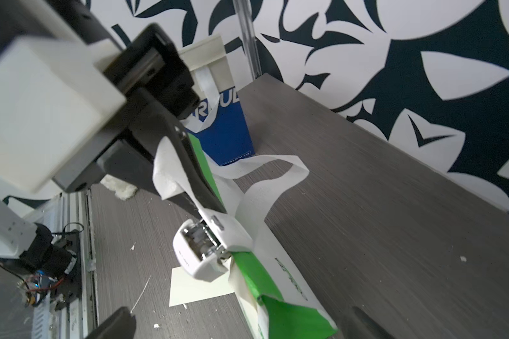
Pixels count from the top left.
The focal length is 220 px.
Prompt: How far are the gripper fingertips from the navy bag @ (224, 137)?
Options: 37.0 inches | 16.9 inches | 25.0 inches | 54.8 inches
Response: 16.9 inches

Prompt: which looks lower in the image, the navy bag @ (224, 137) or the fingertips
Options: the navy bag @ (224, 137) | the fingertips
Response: the fingertips

